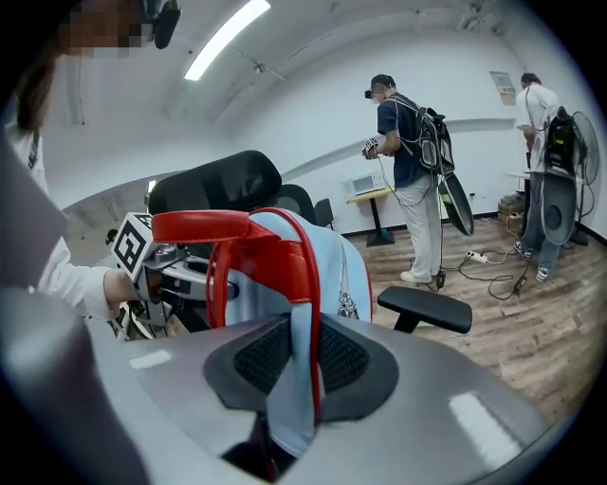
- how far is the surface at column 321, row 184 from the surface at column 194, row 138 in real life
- Approx. 265.7 cm
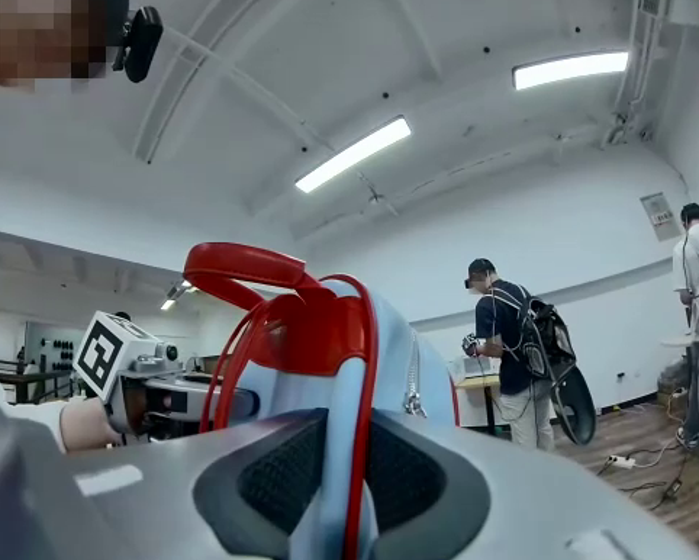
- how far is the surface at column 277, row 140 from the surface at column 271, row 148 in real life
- Approx. 14.1 cm
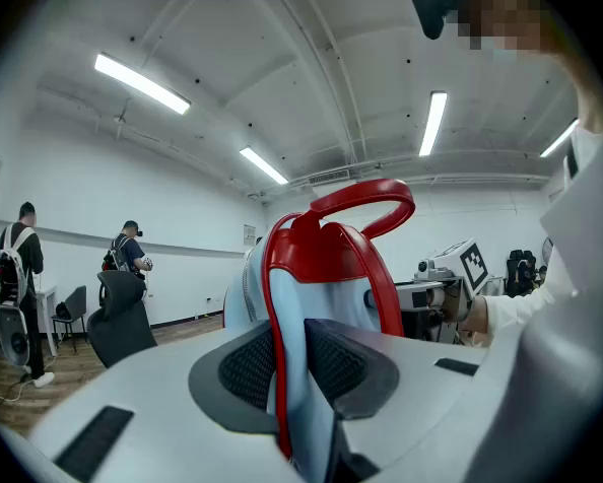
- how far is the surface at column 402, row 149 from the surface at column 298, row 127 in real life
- Approx. 243.8 cm
